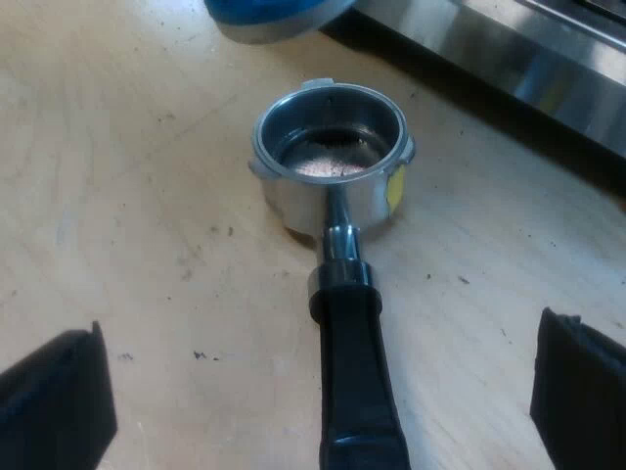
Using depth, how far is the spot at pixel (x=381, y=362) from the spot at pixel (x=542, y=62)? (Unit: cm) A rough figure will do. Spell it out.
Fourteen centimetres.
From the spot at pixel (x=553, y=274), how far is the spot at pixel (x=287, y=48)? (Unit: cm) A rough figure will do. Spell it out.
Eighteen centimetres.
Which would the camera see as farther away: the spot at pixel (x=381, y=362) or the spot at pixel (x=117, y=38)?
The spot at pixel (x=117, y=38).
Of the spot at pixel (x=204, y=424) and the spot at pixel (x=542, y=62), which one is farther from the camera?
The spot at pixel (x=542, y=62).
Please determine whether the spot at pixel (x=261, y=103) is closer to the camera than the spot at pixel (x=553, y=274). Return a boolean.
False
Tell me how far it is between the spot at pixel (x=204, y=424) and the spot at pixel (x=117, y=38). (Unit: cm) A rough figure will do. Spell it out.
Twenty-two centimetres.
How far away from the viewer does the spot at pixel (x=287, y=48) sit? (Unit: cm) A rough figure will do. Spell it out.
Thirty-two centimetres.
